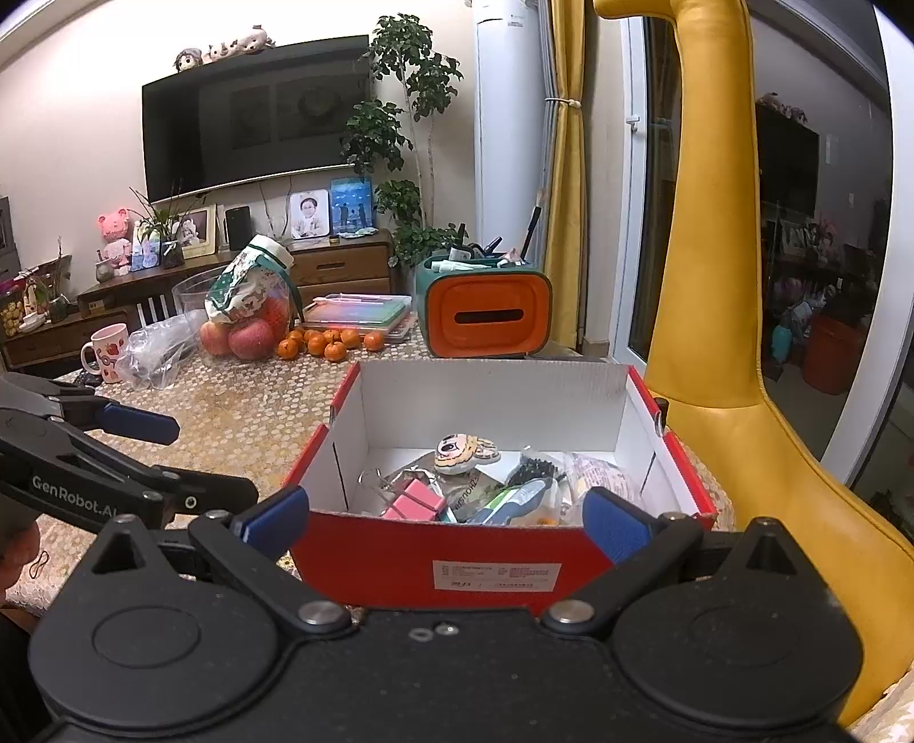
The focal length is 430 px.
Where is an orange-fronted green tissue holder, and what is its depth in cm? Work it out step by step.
Pixel: (490, 310)
Endpoints: (417, 306), (551, 306)
Apparent span = 551 - 417 = 134 px
Real span: about 19.3 cm
Depth = focal length * real span / apparent span = 430 * 19.3 / 134 = 61.9 cm
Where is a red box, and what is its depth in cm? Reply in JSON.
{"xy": [392, 411], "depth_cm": 43.8}
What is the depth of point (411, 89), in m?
1.501
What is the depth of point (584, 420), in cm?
42.4
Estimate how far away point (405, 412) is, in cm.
43.8
